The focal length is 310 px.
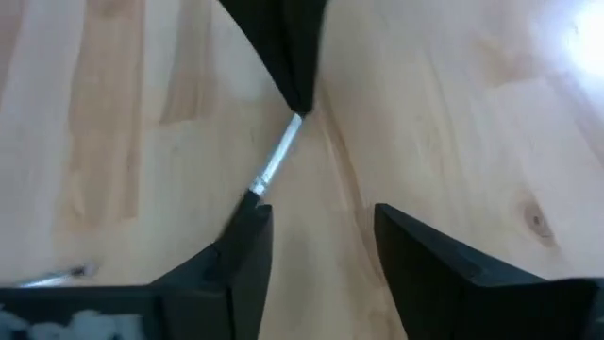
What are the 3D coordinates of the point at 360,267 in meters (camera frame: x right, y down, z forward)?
(0.025, 0.041, 0.126)

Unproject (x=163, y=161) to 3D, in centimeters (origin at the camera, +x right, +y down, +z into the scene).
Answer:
(-6.9, -0.3, 15.5)

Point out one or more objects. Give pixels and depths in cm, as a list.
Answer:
- silver ferrule (274,161): 14.8 cm

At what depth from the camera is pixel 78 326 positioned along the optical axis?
0.110ft

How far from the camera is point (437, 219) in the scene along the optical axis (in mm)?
130

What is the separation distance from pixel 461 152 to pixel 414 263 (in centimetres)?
8.3

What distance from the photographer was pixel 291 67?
5.06 inches

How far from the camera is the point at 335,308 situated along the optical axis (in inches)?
4.77

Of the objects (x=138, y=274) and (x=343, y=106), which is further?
(x=343, y=106)

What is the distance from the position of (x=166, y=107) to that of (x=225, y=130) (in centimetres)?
3.9

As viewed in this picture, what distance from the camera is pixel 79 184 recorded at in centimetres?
15.5

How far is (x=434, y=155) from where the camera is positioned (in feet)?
0.462

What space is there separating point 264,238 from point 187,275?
0.097 ft

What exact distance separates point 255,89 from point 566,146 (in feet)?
0.494

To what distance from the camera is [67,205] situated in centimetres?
15.1

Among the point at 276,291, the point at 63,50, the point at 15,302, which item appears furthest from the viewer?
the point at 63,50

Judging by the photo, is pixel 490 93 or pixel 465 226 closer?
pixel 465 226

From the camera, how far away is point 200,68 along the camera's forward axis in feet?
0.578
